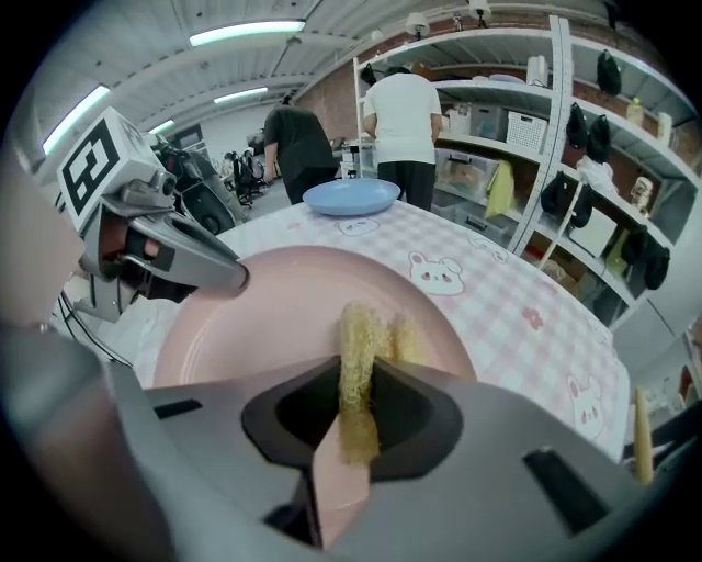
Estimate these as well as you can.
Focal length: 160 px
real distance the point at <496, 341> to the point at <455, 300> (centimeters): 6.6
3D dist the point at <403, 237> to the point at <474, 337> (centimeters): 19.3
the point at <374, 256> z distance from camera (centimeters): 24.7
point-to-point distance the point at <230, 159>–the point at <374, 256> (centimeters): 408.2
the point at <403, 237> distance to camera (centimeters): 28.0
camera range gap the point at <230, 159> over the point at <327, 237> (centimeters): 213.1
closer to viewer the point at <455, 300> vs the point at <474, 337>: point at <474, 337>
